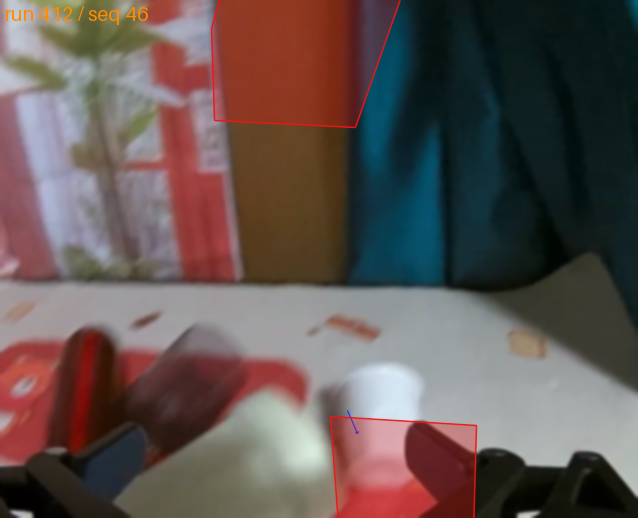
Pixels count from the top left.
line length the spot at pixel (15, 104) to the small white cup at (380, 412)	32 inches.
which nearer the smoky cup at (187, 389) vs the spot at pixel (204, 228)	The smoky cup at (187, 389).
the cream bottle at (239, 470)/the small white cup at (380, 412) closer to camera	The cream bottle.
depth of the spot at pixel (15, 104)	25 inches.
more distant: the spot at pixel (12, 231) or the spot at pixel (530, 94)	The spot at pixel (12, 231).
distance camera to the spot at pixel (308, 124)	21 inches.
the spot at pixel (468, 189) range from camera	17 inches.
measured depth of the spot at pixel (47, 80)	24 inches.
